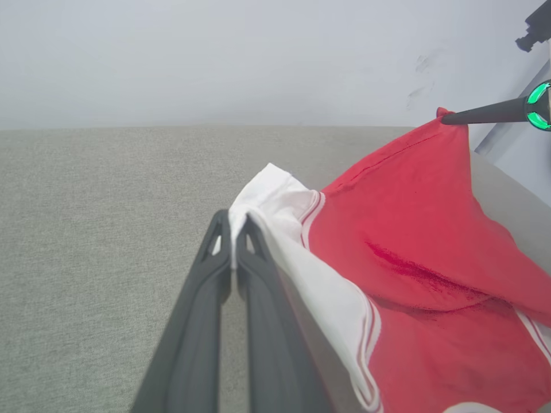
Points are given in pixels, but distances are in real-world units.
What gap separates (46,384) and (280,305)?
208 millimetres

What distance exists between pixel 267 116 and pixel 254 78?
0.344 ft

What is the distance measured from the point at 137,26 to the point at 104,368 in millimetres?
538

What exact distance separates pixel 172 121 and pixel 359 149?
40.8 cm

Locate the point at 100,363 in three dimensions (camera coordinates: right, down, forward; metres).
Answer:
(-0.123, 0.112, 0.187)

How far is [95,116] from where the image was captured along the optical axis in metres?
0.55

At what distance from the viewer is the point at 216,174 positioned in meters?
0.36

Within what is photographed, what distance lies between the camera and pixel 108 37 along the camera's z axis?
460mm

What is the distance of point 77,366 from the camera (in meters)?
0.18

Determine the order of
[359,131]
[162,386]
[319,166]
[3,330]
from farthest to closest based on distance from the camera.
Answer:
[359,131]
[319,166]
[3,330]
[162,386]

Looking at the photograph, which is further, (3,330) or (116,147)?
(116,147)

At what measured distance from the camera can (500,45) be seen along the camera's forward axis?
2.825 feet

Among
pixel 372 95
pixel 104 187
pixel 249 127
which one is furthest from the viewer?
pixel 372 95

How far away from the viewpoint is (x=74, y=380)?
0.18m

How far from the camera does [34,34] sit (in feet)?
1.36

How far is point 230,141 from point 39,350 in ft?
1.11

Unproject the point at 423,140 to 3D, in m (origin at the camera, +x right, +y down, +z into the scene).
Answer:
(0.177, -0.081, 0.351)

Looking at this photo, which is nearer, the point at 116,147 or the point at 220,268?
the point at 220,268

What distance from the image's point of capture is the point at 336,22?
0.61 meters

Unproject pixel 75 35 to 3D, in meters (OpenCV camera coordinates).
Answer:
(-0.350, -0.302, 0.438)

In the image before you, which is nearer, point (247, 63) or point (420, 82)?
point (247, 63)

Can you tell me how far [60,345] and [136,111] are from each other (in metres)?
0.51

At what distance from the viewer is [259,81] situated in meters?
0.63
